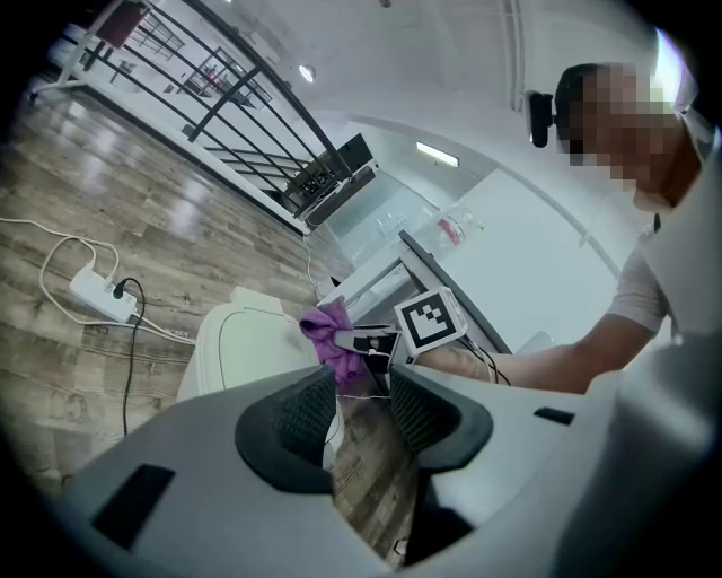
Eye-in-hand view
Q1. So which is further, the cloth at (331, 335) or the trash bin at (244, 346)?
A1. cloth

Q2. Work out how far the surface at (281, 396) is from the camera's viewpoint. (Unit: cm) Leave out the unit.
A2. 6.4

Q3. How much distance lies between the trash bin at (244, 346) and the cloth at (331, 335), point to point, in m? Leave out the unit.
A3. 0.136

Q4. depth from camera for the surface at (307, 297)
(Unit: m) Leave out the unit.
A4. 1.285

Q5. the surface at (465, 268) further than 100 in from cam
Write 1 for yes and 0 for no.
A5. 0

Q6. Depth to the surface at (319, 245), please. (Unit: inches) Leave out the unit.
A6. 103.1

